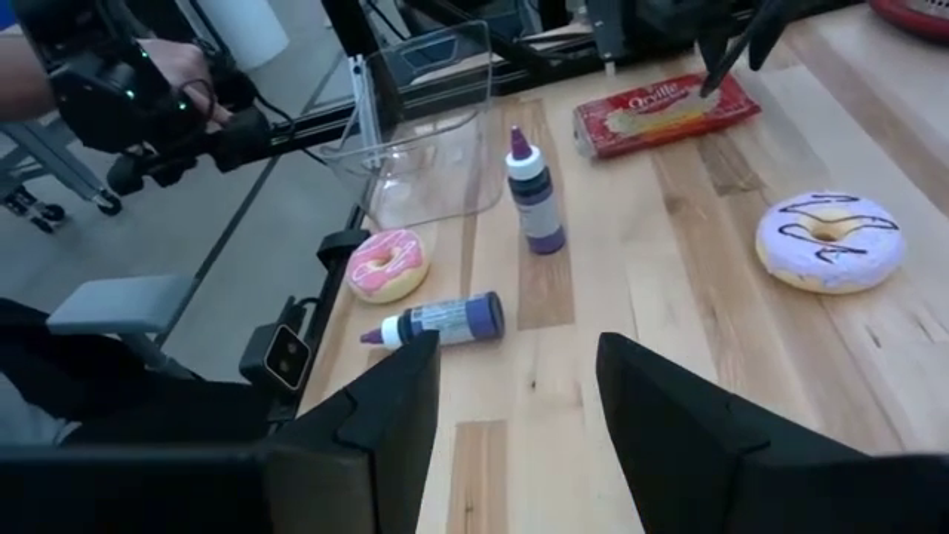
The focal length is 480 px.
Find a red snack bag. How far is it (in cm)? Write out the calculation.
Location: (657, 113)
Edge pixels: (574, 136), (743, 91)
Size in the image = sqrt((743 - 574)^2 + (136 - 91)^2) = 175 px
True size: about 17.5 cm
Distance from the camera = focal length * true size / size in the image = 480 * 17.5 / 175 = 48.0 cm
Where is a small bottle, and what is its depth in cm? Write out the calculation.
Location: (528, 172)
Edge pixels: (513, 195), (552, 184)
Size in the image = sqrt((552 - 513)^2 + (195 - 184)^2) = 41 px
True size: about 3.2 cm
Distance from the camera = focal length * true size / size in the image = 480 * 3.2 / 41 = 37.5 cm
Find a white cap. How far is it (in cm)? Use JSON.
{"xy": [390, 324], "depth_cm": 38.8}
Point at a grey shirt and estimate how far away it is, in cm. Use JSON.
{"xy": [31, 427], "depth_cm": 70.4}
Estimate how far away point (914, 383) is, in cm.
27.2
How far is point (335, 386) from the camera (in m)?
0.40
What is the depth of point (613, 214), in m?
0.44
